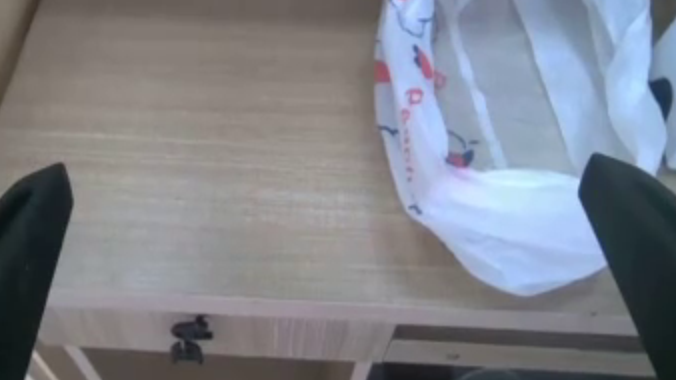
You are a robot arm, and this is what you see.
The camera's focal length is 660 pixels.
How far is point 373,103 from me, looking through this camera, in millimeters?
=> 543 mm.
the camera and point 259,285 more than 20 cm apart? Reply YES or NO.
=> YES.
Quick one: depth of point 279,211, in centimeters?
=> 47.2 cm.
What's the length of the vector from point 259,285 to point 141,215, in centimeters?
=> 9.9 cm.
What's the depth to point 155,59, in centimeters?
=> 54.5 cm.
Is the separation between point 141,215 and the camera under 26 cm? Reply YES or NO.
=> NO.
